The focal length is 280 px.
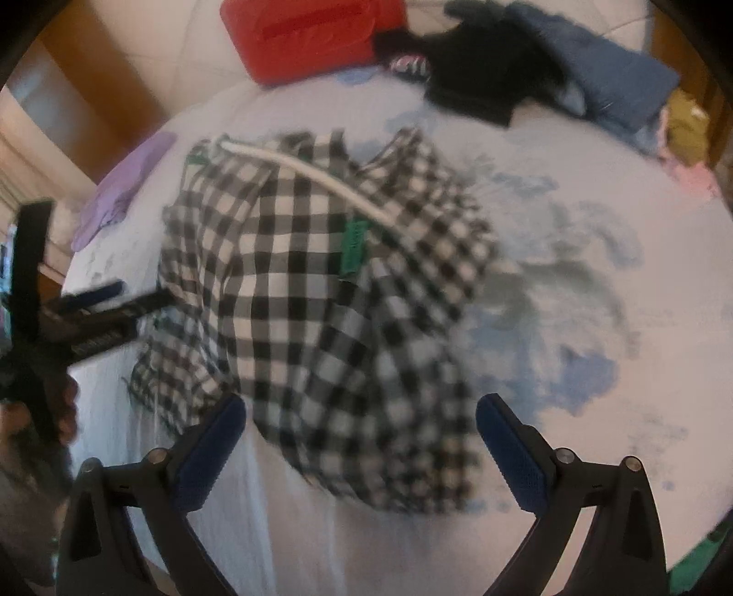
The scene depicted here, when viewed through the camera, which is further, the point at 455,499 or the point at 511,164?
the point at 511,164

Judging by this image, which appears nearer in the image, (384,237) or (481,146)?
(384,237)

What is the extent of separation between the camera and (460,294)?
0.587 feet

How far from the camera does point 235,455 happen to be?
18.3cm

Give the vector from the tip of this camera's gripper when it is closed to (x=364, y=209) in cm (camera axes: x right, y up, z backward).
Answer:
(0.1, 8.6, -0.2)

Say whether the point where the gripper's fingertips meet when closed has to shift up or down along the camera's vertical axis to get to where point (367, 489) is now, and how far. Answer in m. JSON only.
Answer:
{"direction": "down", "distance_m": 0.050}

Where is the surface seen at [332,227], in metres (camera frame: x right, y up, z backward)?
(-0.013, 0.039, -0.128)

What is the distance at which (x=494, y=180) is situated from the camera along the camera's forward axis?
0.224 metres

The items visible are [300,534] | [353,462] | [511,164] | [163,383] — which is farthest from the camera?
[511,164]

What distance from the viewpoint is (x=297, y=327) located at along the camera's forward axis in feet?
0.397

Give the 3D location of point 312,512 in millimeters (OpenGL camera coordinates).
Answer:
(-34, -141, -159)

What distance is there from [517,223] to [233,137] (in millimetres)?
412

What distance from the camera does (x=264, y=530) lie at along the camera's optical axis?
158 millimetres

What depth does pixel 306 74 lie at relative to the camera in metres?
0.370

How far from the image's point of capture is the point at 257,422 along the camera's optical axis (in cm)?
12.8

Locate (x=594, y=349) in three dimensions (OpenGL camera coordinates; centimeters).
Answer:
(17.6, -2.9, -15.8)

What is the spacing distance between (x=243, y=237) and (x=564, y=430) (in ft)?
0.758

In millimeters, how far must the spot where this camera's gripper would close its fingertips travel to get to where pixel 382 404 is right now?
21

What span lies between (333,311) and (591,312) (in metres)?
0.198

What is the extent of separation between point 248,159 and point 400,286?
0.349 feet

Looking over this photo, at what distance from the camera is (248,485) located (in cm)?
17.3

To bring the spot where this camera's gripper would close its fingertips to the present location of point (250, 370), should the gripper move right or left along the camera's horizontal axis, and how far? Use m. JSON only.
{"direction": "left", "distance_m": 0.054}

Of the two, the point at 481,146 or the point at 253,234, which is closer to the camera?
the point at 253,234

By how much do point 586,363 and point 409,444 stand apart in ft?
0.497

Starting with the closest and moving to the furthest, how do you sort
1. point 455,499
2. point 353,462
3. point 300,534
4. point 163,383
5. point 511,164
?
point 353,462 → point 455,499 → point 300,534 → point 163,383 → point 511,164

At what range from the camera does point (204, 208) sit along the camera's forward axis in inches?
5.25

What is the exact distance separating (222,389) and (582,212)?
1.120 ft
